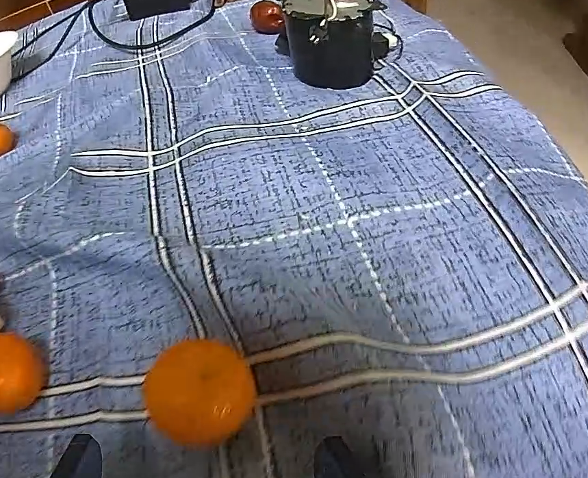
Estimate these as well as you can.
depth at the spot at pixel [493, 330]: 15.3 cm
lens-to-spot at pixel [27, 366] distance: 13.3 cm
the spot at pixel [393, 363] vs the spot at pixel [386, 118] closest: The spot at pixel [393, 363]
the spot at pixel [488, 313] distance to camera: 15.9 cm
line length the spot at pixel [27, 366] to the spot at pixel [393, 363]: 13.6 cm
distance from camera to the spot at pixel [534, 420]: 12.5 cm
